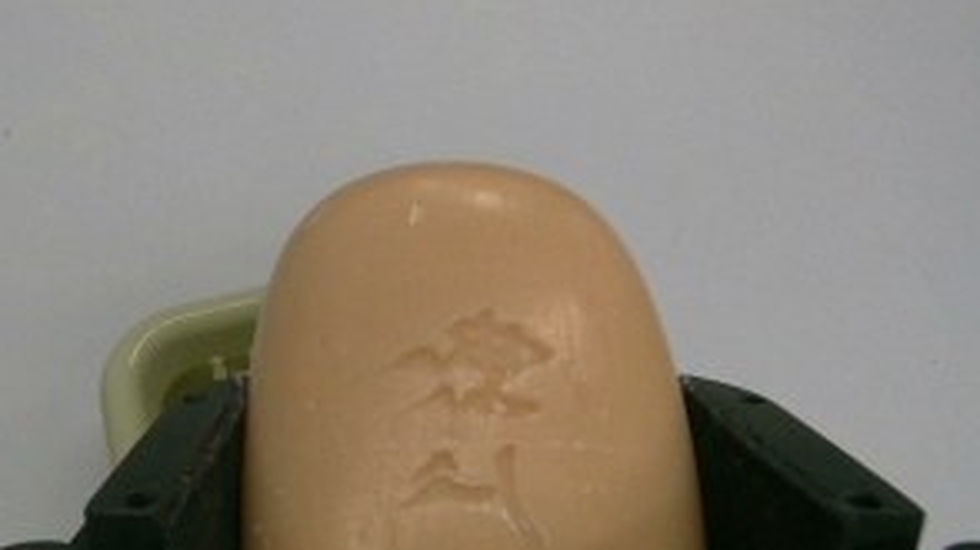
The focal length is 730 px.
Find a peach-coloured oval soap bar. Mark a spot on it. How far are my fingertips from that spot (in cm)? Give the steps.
Where the fingertips would meet: at (448, 435), depth ≈ 11.4 cm
Peach-coloured oval soap bar: at (478, 548), depth ≈ 7.3 cm
Ahead = object depth − fingertip depth = 7.3 − 11.4 = -4.1 cm
Right of the fingertips ≈ 0.0 cm
Down from the fingertips ≈ 0.9 cm
Distance = √(ahead² + right² + down²) = √((-4.1)² + 0.0² + 0.9²) = 4.2 cm
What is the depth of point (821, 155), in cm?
24.8
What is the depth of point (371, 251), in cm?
8.7
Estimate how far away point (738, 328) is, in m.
0.208
